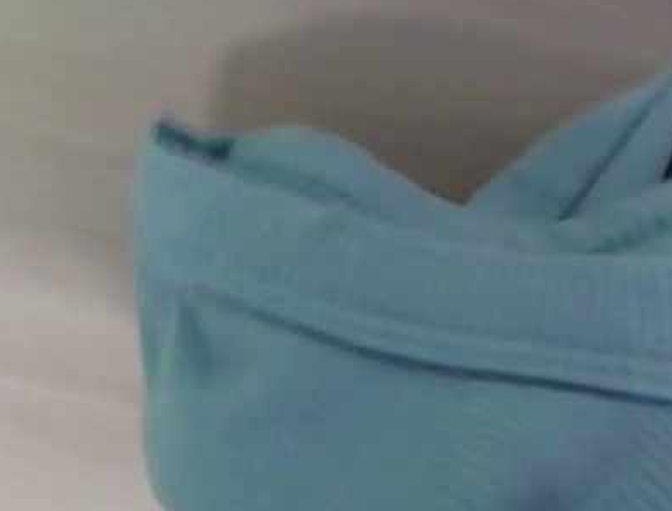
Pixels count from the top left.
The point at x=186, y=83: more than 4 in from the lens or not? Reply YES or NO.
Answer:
YES.
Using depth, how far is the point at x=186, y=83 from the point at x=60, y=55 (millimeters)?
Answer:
37
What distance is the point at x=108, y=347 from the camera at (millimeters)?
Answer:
177
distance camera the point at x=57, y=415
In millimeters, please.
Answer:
176
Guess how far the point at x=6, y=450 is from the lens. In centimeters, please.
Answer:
17.6
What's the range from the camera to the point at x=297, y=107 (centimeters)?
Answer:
17.8
